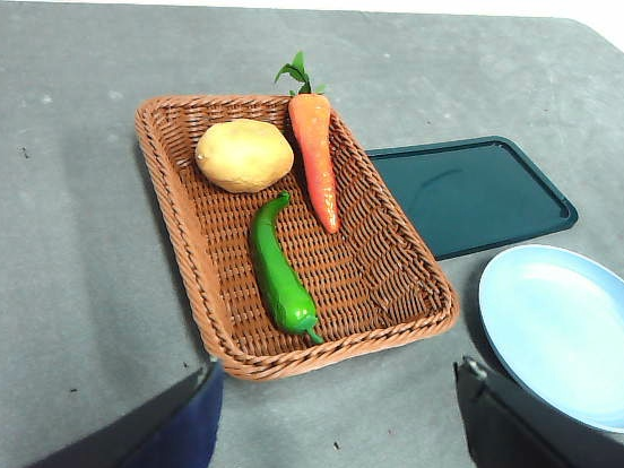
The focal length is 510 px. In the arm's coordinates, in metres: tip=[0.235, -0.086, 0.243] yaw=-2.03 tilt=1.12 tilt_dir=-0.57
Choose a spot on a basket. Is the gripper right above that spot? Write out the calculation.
Basket: at (175, 225)
Where the gripper would land: below the image
Offset right in the image ≈ -0.089 m
Offset up in the image ≈ 0.208 m
Image right, in the arm's axes = (cos(yaw), sin(yaw)) = (cos(-2.03), sin(-2.03)) = (-0.443, -0.896)
Image up, in the arm's axes = (-sin(yaw), cos(yaw)) = (0.896, -0.443)
Move = offset right × image right + offset up × image up = -0.089 × (-0.443, -0.896) + 0.208 × (0.896, -0.443) = (0.226, -0.012) m
New position = tip + move = (0.235, -0.086) + (0.226, -0.012) = (0.461, -0.098) m
Distance to move = √(0.226² + (-0.012)²) = 0.226 m
Lined up (within 0.02 m)? 0.226 ≥ 0.02, so no
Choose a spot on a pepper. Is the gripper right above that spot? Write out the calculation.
Pepper: at (276, 271)
Where the gripper would land: below the image
Offset right in the image ≈ -0.012 m
Offset up in the image ≈ 0.202 m
Image right, in the arm's axes = (cos(yaw), sin(yaw)) = (cos(-2.03), sin(-2.03)) = (-0.443, -0.896)
Image up, in the arm's axes = (-sin(yaw), cos(yaw)) = (0.896, -0.443)
Move = offset right × image right + offset up × image up = -0.012 × (-0.443, -0.896) + 0.202 × (0.896, -0.443) = (0.186, -0.079) m
New position = tip + move = (0.235, -0.086) + (0.186, -0.079) = (0.421, -0.165) m
Distance to move = √(0.186² + (-0.079)²) = 0.202 m
Lined up (within 0.02 m)? 0.202 ≥ 0.02, so no
